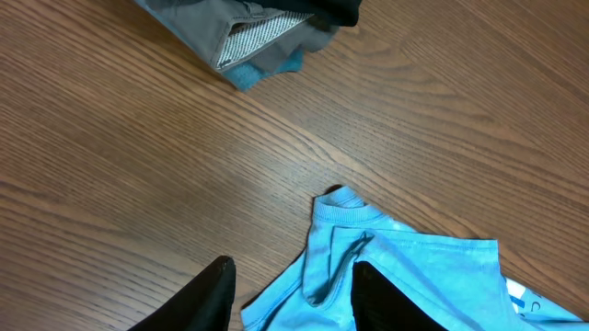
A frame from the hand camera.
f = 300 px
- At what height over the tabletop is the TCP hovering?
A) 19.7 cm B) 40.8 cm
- A) 19.7 cm
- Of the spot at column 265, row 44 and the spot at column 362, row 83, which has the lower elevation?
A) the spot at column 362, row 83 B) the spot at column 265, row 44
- A) the spot at column 362, row 83
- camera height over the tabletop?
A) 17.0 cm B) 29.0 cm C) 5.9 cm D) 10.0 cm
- B) 29.0 cm
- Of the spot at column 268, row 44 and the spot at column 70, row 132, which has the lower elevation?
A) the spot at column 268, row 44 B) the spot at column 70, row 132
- B) the spot at column 70, row 132
